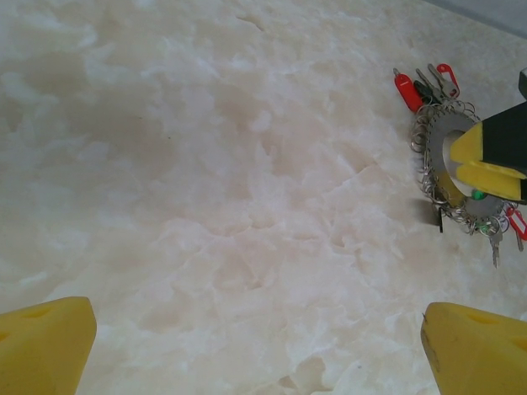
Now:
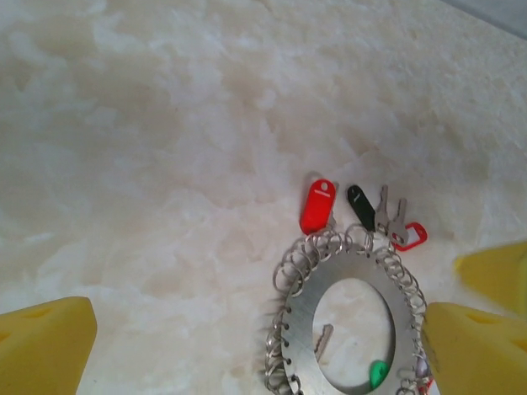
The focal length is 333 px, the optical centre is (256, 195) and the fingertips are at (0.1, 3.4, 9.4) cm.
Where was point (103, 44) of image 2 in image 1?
[95, 77]
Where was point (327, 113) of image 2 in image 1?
[324, 130]
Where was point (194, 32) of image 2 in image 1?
[186, 58]
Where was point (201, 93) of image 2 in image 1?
[194, 120]
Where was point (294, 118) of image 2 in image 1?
[290, 138]
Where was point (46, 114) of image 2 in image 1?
[39, 152]
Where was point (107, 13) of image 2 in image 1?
[97, 45]
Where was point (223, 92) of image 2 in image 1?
[216, 116]
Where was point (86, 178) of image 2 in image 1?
[79, 214]
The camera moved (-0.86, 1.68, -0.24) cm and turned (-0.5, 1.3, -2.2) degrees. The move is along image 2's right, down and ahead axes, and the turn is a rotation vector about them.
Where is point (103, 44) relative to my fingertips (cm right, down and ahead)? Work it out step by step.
Same point in image 1: (95, 77)
Lens distortion: small
Without the rotation = (95, 77) rotated by (0.5, -1.3, 2.2) degrees = (90, 66)
Disparity in y = 66 − 44 = 22 px
Pixels from centre = 66 − 195 = -129 px
Depth = (focal length × move down − pixels from centre × move ahead) / disparity = (333 × 1.68 − (-129) × (-0.24)) / 22 = (559.44 − 30.96) / 22 = 528.48 / 22 = 24.0 cm
Right of the camera ≈ -11.1 cm
Down from the camera ≈ -11.1 cm
Offset = (right, down, depth) − fingertips = (-11.1, -11.1, 24.0) − (0.1, 3.4, 9.4) = (-11.2, -14.5, 14.6) cm
Would closing now pinch that exact spot? no
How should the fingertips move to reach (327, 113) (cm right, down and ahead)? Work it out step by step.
Same point in image 1: (324, 130)
Lens distortion: small
Without the rotation = (324, 130) rotated by (0.5, -1.3, 2.2) degrees = (319, 130)
Disparity in y = 130 − 113 = 17 px
Pixels from centre = 130 − 195 = -65 px
Depth = (focal length × move down − pixels from centre × move ahead) / disparity = (333 × 1.68 − (-65) × (-0.24)) / 17 = (559.44 − 15.6) / 17 = 543.84 / 17 = 32.0 cm
Right of the camera = (x − centre x) × depth / focal length = (327 − 256) × 32.0 / 333 = 6.8 cm
Down from the camera = (y − centre y) × depth / focal length = (113 − 195) × 32.0 / 333 = -7.9 cm
Offset = (right, down, depth) − fingertips = (6.8, -7.9, 32.0) − (0.1, 3.4, 9.4) = (6.7, -11.3, 22.6) cm
Would closing now pinch that exact spot? no
